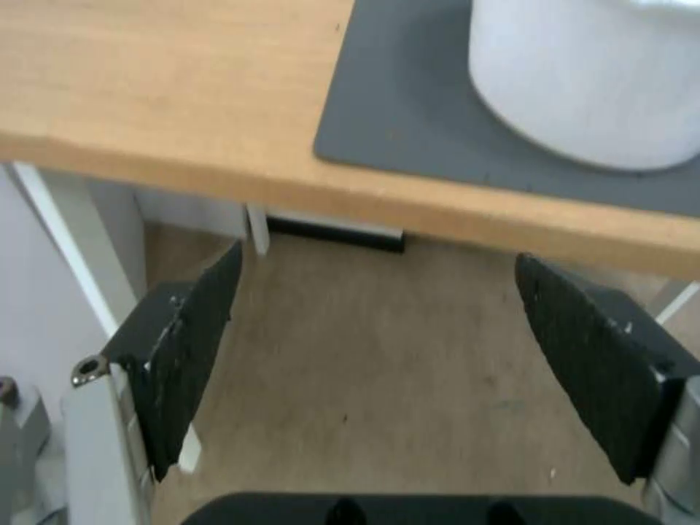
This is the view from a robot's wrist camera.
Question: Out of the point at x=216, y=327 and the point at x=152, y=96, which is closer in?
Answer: point at x=216, y=327

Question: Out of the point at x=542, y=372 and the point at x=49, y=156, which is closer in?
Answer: point at x=49, y=156

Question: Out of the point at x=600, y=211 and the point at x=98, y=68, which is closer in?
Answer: point at x=600, y=211

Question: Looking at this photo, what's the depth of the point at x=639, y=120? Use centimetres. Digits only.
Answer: 23.0

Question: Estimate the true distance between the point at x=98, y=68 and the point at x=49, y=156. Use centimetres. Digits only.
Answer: 8.8

